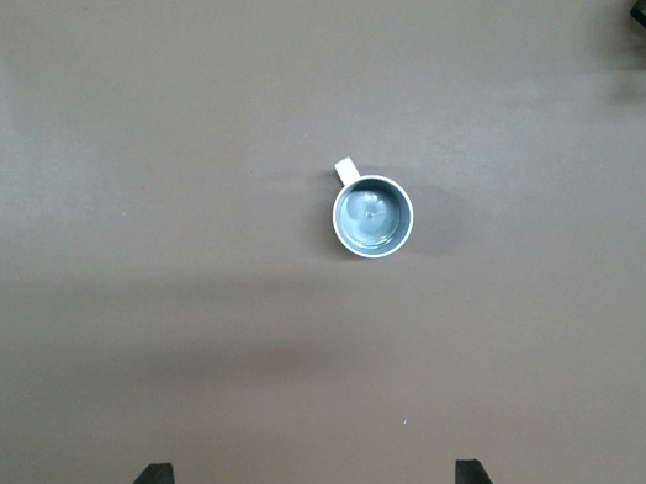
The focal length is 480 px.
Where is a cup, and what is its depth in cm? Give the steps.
Location: (374, 212)
Edges: (371, 258), (374, 175)
Size in pixels = sqrt((374 - 371)**2 + (258 - 175)**2) = 83 px
Real size ~ 9.3 cm
Distance = focal length * real size / size in pixels = 480 * 9.3 / 83 = 53.8 cm
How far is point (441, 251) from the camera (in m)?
0.58
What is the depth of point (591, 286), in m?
0.58
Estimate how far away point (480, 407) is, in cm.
61.5
